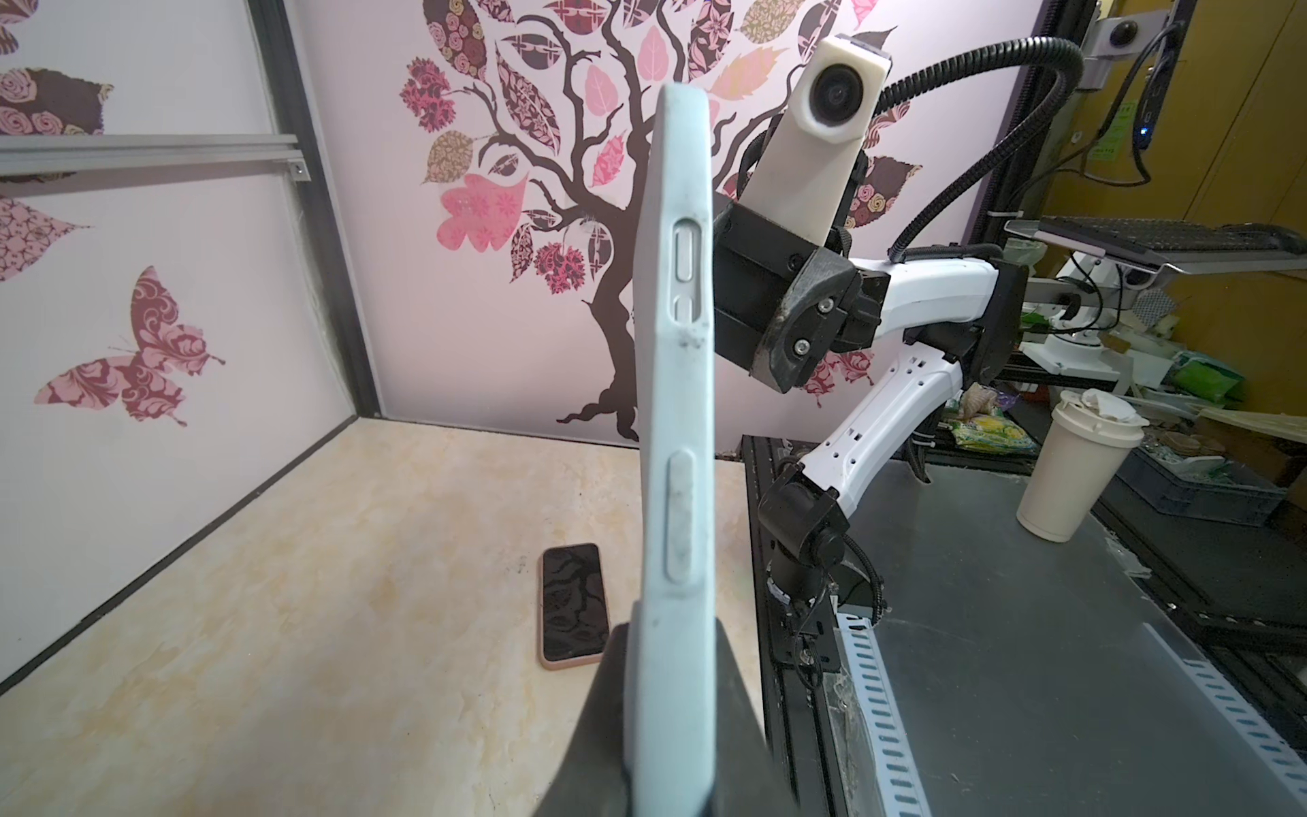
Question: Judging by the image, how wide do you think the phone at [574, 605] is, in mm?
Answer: That'd be about 75 millimeters.

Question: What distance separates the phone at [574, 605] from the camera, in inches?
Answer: 20.3 inches from the camera.

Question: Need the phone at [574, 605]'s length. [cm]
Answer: Around 14.0 centimeters, longest side.

